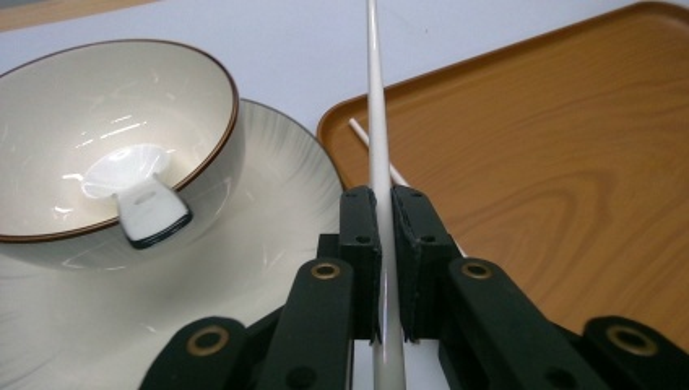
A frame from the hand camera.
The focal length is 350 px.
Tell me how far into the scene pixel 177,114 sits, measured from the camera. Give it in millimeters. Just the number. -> 185
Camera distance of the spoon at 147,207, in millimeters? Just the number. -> 99
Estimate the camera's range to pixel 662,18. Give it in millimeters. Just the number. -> 330
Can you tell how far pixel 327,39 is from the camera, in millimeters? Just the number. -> 302
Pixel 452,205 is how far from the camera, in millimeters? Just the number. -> 203
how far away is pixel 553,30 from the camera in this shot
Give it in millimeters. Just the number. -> 297
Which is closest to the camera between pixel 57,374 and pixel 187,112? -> pixel 57,374
